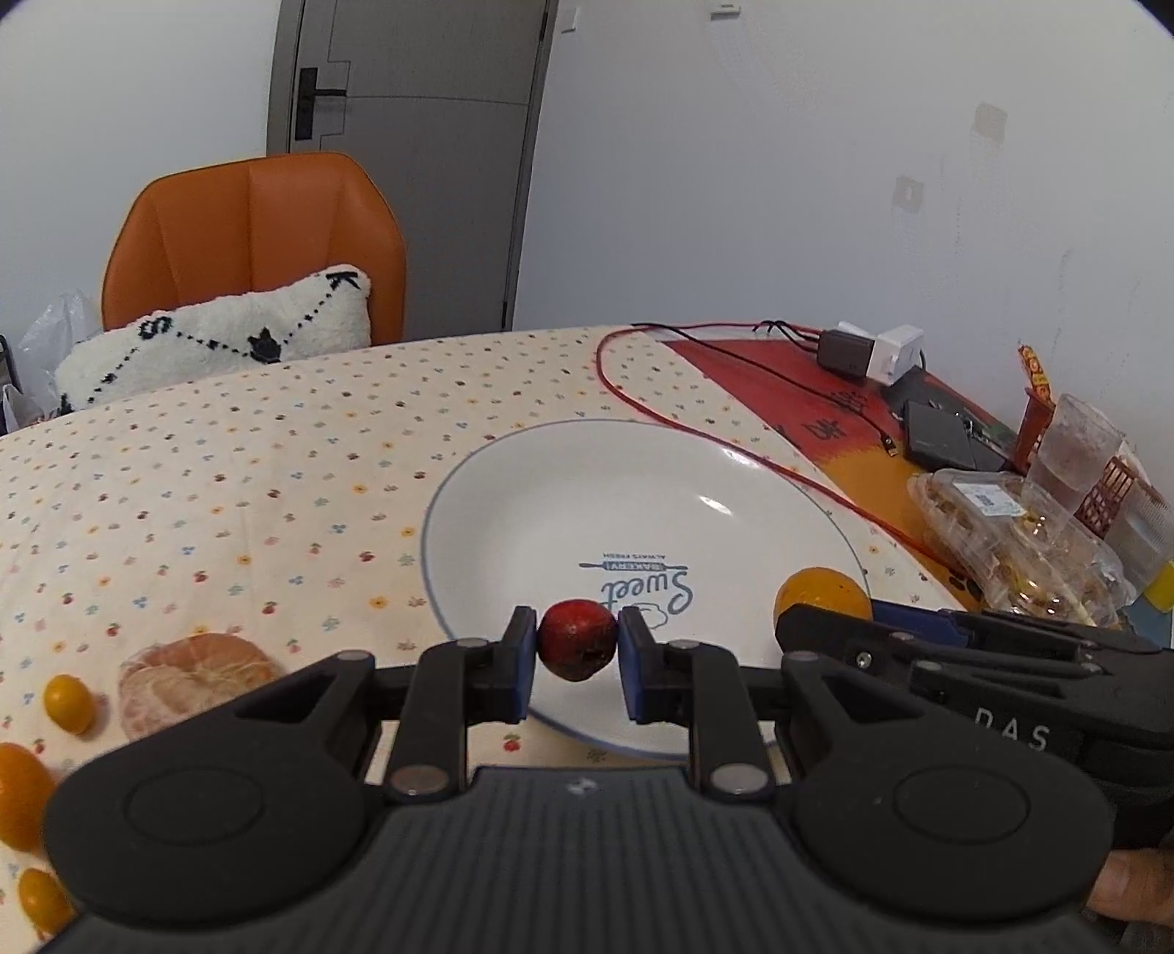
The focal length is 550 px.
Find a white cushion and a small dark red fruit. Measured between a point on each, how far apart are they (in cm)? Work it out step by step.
White cushion: pixel (315, 316), depth ≈ 66.5 cm
Small dark red fruit: pixel (577, 634), depth ≈ 13.3 cm
Difference across the image ≈ 45.7 cm
Depth difference = 66.5 − 13.3 = 53.2 cm
Straight-line distance = √(difference across the image² + depth difference²) = √(45.7² + 53.2²) = 70.1 cm
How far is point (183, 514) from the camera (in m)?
0.250
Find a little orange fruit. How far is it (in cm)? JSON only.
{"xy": [821, 588], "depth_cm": 17.3}
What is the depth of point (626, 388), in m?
0.444
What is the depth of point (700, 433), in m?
0.392
